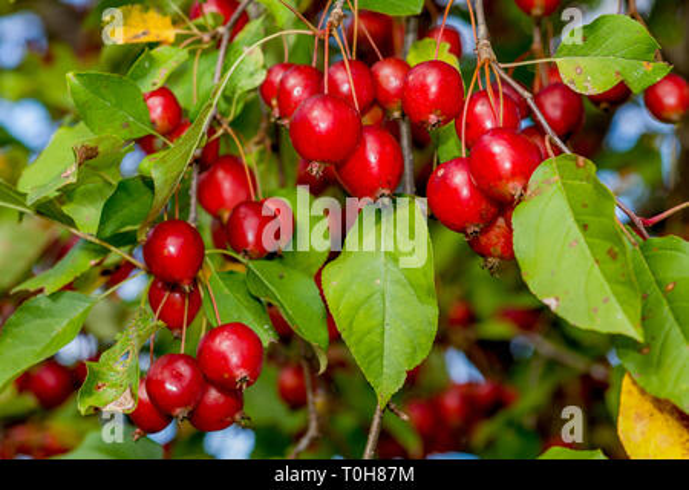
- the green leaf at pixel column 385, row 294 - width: 37 mm
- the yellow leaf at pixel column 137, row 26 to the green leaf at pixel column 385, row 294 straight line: 163 mm
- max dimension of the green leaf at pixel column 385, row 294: 67 mm
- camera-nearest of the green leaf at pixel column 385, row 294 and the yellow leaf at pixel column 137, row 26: the green leaf
